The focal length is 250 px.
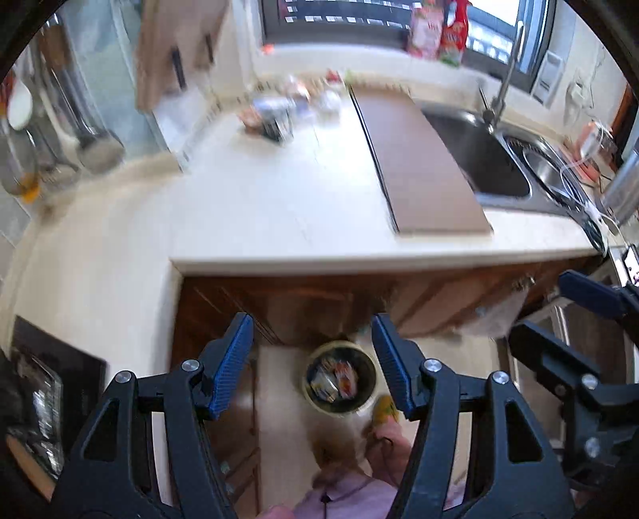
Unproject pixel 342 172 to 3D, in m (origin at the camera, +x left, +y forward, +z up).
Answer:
(-0.043, 0.391, 0.137)

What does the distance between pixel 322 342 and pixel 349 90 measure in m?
0.84

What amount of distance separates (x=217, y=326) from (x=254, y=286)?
19.7 centimetres

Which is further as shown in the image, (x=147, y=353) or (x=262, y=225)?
(x=262, y=225)

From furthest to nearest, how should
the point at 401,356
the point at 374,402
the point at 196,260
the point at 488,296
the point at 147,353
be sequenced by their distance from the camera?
1. the point at 374,402
2. the point at 488,296
3. the point at 196,260
4. the point at 147,353
5. the point at 401,356

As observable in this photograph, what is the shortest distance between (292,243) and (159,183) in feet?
0.99

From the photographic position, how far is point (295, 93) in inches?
18.21

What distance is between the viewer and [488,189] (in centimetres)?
62.8

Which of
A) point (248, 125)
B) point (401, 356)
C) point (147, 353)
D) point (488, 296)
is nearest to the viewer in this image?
point (401, 356)

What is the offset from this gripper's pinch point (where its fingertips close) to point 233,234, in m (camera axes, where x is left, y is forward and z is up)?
(0.114, 0.198, 0.064)

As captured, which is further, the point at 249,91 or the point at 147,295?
the point at 249,91

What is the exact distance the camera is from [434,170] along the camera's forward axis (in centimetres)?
39.2

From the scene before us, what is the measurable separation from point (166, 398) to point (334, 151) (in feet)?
1.44

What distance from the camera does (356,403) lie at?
767 mm

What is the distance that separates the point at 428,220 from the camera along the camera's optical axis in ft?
1.10

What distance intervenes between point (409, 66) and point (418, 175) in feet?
1.54

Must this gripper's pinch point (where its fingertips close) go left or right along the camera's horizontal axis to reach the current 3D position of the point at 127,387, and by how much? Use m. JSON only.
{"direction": "left", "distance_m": 0.062}

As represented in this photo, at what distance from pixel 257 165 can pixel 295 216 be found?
0.14m

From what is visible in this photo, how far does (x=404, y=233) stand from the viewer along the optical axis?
328 millimetres

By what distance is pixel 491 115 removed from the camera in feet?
1.68

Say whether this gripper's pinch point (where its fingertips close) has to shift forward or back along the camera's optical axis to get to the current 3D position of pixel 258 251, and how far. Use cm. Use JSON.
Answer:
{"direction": "forward", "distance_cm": 18.6}

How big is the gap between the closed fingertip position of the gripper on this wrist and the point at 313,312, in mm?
415

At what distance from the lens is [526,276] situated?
18.03 inches

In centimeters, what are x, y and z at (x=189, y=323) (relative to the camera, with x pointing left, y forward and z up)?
(21.9, 38.0, -11.7)

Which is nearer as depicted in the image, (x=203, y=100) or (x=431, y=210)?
(x=431, y=210)

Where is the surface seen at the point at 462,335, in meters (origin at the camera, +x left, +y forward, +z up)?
(-0.683, 0.976, -0.372)

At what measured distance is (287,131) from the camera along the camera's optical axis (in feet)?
1.44
